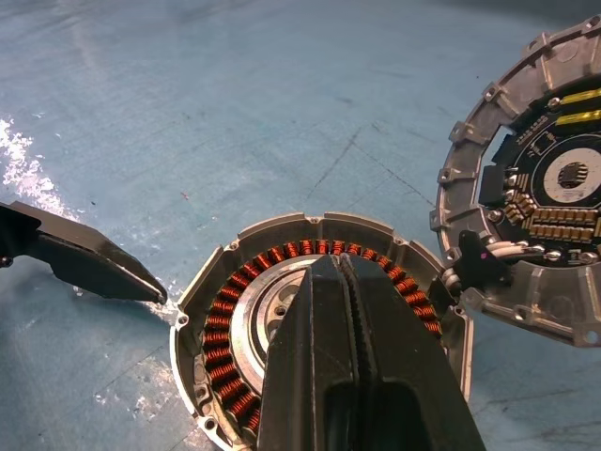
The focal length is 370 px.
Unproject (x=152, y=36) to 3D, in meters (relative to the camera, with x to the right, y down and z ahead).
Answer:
(-0.150, -0.199, 0.383)

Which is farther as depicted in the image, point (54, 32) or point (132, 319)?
point (54, 32)

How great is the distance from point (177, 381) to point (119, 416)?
4.5cm

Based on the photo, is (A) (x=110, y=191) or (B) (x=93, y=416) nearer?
(B) (x=93, y=416)

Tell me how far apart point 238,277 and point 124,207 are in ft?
0.344

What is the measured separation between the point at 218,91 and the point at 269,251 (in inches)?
7.69

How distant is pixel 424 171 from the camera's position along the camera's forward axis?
0.220 meters

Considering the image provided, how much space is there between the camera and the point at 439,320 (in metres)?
0.130

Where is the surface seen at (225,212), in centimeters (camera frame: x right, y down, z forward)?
(-3.8, -0.7, 20.2)

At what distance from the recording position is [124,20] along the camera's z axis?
16.53 inches

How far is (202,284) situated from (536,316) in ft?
0.343

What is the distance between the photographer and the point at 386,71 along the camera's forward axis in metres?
0.312

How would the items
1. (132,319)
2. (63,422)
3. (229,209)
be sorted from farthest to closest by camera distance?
(229,209)
(132,319)
(63,422)

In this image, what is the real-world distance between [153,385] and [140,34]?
379 millimetres

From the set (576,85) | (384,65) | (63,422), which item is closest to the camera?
(576,85)

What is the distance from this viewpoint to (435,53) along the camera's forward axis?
334 mm

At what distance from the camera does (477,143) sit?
13.2 cm

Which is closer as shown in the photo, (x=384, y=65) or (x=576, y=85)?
(x=576, y=85)

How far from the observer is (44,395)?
0.453ft

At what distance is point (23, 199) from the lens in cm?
21.2

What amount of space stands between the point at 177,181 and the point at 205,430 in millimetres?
153

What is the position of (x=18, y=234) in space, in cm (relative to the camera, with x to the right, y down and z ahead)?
(-11.0, 0.3, 14.5)

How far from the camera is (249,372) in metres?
0.114
